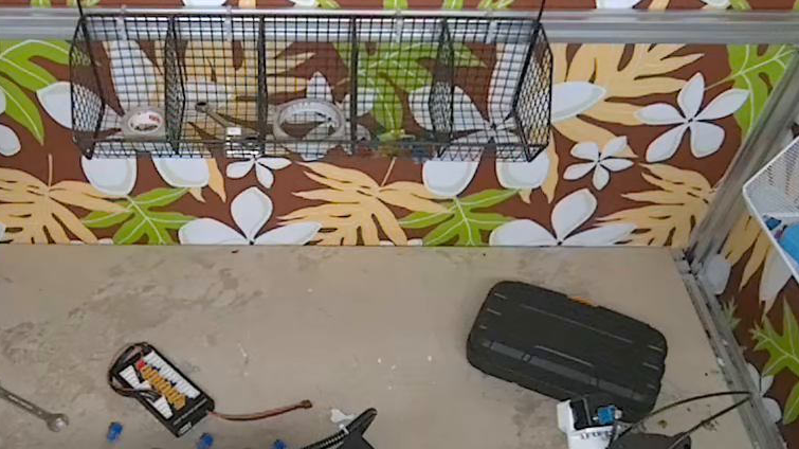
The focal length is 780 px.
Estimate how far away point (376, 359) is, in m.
1.096
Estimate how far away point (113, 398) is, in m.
1.056
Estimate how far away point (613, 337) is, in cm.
104.4
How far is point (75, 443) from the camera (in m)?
1.017
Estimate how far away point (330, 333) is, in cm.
113.5
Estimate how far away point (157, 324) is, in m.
1.142
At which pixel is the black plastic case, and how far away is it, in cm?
(528, 338), 105.0 cm
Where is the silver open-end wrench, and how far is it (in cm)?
(55, 420), 103.1 cm
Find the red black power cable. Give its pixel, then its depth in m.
(308, 402), 1.044 m
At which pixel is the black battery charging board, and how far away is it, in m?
(184, 407), 1.034 m
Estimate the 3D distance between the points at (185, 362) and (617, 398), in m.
0.579
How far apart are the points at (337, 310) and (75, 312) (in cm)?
39.0
